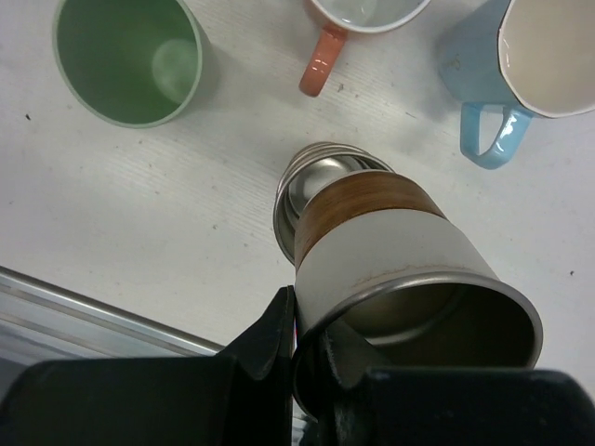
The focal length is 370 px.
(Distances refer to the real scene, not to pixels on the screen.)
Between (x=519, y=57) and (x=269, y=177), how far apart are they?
0.210 m

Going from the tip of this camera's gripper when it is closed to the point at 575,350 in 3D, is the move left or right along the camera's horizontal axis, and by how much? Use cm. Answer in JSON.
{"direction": "right", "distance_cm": 2.6}

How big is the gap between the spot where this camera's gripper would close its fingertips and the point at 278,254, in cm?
19.3

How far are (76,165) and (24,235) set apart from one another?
0.085m

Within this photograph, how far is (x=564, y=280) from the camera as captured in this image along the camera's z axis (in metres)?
0.364

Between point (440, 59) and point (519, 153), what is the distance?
0.111 meters

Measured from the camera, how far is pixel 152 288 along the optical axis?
34.7cm

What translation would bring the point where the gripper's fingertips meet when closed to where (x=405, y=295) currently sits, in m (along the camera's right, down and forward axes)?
(0.046, 0.011, 0.010)

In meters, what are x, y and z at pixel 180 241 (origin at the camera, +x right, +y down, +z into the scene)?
(-0.113, 0.011, 0.333)

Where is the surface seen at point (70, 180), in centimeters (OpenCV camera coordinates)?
(-20.2, -4.1, 31.2)

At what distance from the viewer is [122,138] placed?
303mm

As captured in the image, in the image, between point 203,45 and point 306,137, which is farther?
point 306,137

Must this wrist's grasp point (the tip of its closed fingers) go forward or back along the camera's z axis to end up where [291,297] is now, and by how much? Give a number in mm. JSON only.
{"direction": "back", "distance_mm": 31}

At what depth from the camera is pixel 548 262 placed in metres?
0.356

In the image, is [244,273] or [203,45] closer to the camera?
[203,45]

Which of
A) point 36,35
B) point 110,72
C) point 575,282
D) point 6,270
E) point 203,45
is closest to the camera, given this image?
point 203,45

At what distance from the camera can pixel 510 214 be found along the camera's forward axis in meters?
0.339

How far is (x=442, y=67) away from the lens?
0.927 feet

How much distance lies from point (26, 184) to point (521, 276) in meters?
0.465

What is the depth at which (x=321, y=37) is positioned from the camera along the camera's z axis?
8.48 inches

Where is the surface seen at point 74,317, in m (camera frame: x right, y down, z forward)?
(-0.222, 0.085, 0.349)

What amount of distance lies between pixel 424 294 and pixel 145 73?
25.7 cm

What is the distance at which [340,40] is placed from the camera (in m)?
0.214

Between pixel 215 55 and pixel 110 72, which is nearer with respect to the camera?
pixel 110 72

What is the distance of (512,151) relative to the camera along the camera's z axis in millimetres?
220

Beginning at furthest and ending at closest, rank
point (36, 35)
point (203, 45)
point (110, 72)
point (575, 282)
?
1. point (575, 282)
2. point (36, 35)
3. point (110, 72)
4. point (203, 45)

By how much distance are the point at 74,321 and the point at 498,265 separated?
41.6 cm
